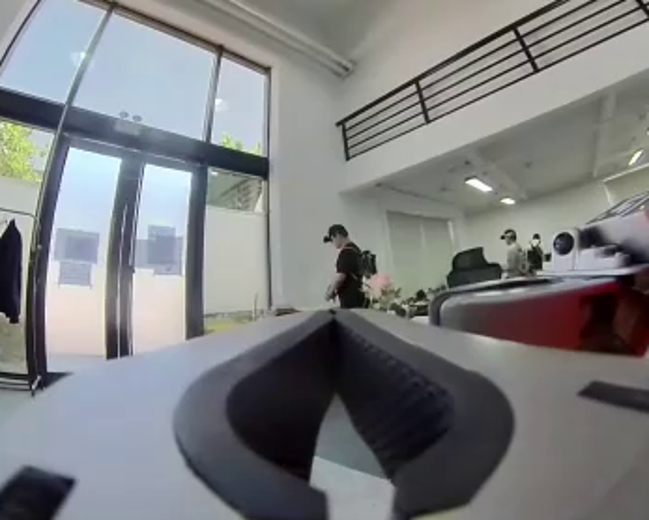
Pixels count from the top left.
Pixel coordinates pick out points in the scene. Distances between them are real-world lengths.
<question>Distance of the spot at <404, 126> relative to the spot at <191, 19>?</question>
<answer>296 centimeters</answer>
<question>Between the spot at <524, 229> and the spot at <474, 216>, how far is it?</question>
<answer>114 centimeters</answer>
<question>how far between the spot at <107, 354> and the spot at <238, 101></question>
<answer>305 centimeters</answer>
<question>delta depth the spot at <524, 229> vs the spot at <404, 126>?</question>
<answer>201 centimeters</answer>
